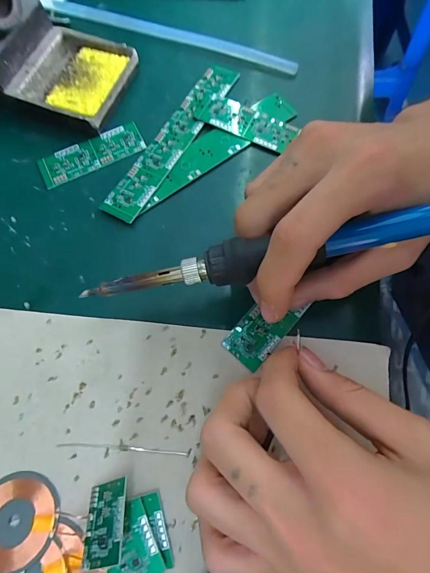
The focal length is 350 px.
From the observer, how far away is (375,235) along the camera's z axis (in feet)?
0.52

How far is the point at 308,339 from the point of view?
0.20 meters

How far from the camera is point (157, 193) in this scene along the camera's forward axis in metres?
0.23

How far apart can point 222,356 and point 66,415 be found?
0.298 feet

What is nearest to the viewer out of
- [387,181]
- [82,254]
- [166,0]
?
[387,181]

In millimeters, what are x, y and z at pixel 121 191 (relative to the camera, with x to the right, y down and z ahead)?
(-61, -63, 229)

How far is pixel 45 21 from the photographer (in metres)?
0.25

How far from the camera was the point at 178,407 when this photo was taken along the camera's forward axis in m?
0.19

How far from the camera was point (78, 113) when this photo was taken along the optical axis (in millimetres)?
237

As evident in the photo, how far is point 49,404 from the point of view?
192 millimetres

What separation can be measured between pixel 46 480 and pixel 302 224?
0.18 m

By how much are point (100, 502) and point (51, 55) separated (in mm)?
293

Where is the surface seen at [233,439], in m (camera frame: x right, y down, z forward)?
(0.007, 0.061, 0.140)

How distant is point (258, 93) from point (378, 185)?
0.532 ft

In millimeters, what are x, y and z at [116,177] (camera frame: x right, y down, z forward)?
(-67, -73, 235)

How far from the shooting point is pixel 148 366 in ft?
0.65

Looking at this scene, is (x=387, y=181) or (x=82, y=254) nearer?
(x=387, y=181)

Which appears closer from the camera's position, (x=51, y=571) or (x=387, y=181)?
(x=387, y=181)

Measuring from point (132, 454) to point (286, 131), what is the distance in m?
0.23

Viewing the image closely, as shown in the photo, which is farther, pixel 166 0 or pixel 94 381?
pixel 166 0

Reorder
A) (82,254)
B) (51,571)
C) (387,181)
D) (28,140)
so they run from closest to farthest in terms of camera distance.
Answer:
(387,181)
(51,571)
(82,254)
(28,140)

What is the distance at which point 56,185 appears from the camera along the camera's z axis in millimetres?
236

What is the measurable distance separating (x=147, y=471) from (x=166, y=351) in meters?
0.06
